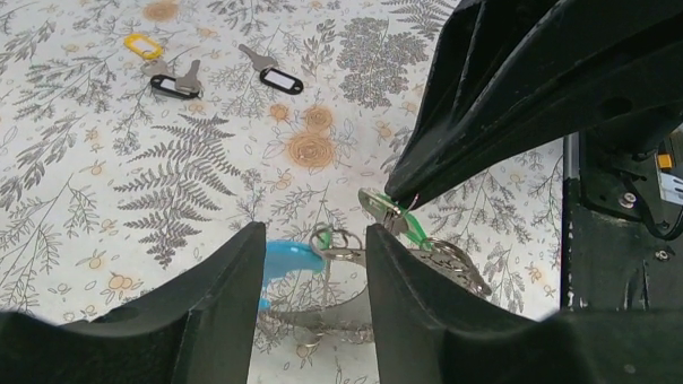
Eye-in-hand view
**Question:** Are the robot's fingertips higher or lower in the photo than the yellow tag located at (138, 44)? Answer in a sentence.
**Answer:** In the photo, the robot's fingertips appear lower than the yellow tag located at (138, 44).

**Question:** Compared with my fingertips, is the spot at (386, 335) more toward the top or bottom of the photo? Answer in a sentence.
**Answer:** The spot at (386, 335) is nearer the bottom of the photo than the fingertips.

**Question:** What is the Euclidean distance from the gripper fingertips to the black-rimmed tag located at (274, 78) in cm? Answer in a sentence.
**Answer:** The gap from the gripper tips to the black-rimmed tag located at (274, 78) is around 33.1 cm.

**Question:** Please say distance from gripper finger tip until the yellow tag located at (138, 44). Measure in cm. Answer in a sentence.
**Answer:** The straight-line distance between the gripper tips and the yellow tag located at (138, 44) is 40.6 cm.

